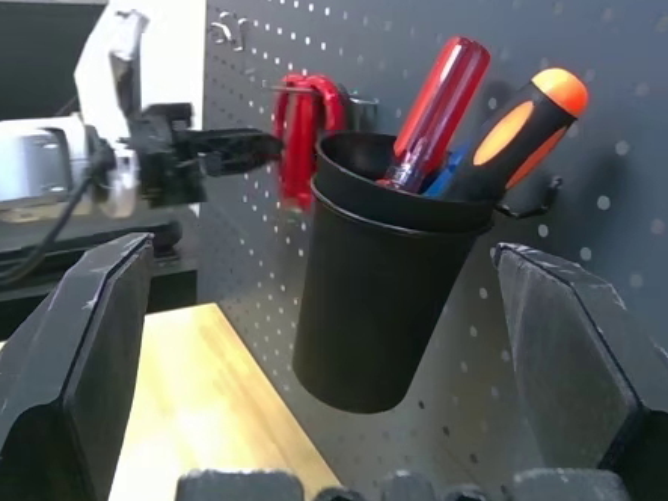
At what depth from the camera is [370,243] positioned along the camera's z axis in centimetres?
24.2

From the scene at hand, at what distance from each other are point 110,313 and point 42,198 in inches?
10.90

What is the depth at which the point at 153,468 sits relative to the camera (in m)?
0.480

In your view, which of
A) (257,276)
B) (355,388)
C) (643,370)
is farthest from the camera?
(257,276)

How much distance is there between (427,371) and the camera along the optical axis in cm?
37.8

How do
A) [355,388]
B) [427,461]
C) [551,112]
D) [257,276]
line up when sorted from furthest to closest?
[257,276]
[427,461]
[355,388]
[551,112]

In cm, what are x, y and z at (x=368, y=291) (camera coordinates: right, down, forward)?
(1.4, 1.7, 25.4)

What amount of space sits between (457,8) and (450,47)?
5.0 cm

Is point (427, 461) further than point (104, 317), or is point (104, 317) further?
point (427, 461)

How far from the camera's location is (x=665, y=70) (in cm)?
23.0

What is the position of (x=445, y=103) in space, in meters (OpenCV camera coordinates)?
(0.051, -0.068, 0.277)

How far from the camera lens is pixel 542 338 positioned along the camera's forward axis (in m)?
0.104

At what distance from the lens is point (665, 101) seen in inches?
9.14

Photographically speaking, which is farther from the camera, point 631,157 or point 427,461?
point 427,461

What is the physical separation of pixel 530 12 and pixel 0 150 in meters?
0.286

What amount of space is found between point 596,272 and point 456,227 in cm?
7.4

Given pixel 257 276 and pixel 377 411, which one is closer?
pixel 377 411

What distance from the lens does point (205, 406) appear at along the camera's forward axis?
1.807ft

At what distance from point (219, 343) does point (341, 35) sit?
0.364 metres

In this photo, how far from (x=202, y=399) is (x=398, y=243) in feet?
1.255

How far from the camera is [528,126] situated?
0.741 ft

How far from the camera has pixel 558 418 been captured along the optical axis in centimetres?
9.6

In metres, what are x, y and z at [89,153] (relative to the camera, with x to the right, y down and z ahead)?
(-0.148, -0.059, 0.348)
